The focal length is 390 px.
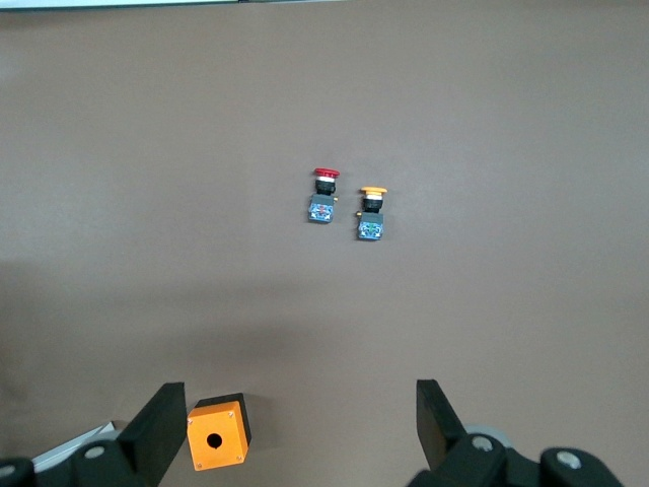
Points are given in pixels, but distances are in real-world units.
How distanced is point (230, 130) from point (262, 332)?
0.313 m

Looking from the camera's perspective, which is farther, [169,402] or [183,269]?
[183,269]

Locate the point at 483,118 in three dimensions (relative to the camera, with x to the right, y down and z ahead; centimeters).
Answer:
(23.8, -19.4, 59.5)

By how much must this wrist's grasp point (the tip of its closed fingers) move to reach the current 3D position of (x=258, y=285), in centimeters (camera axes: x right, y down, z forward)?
(-9.5, 0.3, 44.1)

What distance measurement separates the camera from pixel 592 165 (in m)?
0.598

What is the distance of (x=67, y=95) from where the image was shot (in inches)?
23.37

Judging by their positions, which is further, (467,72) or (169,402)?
(467,72)

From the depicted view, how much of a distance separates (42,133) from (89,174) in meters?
0.095

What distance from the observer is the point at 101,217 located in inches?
23.64

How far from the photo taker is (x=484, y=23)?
0.589 metres

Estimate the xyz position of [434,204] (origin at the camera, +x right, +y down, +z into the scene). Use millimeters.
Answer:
(165, -62, 601)

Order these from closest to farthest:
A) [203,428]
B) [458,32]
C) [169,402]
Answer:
[169,402] → [203,428] → [458,32]

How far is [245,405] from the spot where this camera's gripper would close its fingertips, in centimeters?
50.1

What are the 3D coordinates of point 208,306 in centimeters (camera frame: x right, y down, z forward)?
(-18.3, 9.5, 60.6)

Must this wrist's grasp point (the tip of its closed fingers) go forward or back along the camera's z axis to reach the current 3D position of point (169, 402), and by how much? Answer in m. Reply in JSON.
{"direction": "back", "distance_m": 0.029}

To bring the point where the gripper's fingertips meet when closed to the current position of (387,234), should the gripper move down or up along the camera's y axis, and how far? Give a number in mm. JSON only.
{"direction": "up", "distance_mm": 75}

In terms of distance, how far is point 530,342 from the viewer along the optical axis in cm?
60.9

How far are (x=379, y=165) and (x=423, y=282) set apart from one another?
0.191 metres

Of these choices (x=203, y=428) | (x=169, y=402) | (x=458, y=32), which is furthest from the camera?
(x=458, y=32)

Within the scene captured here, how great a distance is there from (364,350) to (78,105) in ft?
1.899

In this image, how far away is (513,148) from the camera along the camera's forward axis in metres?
0.597

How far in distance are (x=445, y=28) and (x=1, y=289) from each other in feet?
2.595

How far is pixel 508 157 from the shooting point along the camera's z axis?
0.598 meters

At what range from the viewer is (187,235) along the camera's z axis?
23.70 inches

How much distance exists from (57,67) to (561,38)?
0.768m

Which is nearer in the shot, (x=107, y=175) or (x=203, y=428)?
(x=203, y=428)

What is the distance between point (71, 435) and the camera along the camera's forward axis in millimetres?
612
